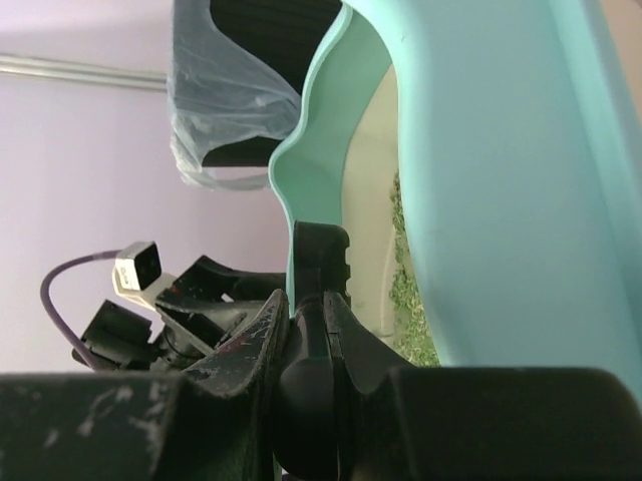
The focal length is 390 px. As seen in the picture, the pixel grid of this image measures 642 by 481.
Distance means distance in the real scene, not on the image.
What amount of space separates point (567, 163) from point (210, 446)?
153 mm

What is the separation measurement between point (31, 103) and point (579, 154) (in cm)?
97.3

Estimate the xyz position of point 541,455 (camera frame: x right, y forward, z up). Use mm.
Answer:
(17, 30, -16)

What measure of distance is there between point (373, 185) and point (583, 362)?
343 mm

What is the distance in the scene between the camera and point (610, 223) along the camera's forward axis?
137 millimetres

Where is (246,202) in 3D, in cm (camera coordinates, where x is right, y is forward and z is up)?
(-17.2, 90.9, 9.5)

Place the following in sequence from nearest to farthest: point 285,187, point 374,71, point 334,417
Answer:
1. point 334,417
2. point 374,71
3. point 285,187

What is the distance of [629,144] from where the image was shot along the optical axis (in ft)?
0.444

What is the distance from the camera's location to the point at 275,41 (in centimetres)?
37.3

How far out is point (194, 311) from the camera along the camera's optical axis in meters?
0.377

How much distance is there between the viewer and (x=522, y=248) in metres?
0.137

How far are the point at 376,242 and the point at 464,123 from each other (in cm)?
30.8

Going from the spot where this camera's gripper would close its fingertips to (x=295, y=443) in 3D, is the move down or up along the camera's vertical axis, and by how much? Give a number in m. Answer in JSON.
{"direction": "down", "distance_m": 0.020}

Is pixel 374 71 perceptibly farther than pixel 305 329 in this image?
Yes

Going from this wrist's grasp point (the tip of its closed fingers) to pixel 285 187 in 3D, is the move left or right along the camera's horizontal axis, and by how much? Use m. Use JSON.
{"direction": "left", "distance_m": 0.033}

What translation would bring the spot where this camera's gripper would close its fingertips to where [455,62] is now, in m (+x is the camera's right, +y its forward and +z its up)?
(0.057, 0.005, 0.092)

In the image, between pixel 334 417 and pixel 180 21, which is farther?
pixel 180 21

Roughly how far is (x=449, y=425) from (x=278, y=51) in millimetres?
400

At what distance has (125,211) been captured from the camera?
32.92 inches

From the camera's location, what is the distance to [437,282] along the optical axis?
0.458 feet

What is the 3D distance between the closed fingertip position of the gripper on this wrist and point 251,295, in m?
0.300

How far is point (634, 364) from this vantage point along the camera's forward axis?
127 millimetres

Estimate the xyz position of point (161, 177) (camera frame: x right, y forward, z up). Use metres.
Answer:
(-0.351, 0.860, 0.145)

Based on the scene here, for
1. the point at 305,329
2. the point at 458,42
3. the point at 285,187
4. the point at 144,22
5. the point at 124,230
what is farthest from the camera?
the point at 124,230

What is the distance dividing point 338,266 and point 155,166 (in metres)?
0.789

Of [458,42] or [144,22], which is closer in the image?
[458,42]

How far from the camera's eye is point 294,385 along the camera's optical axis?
8.2cm
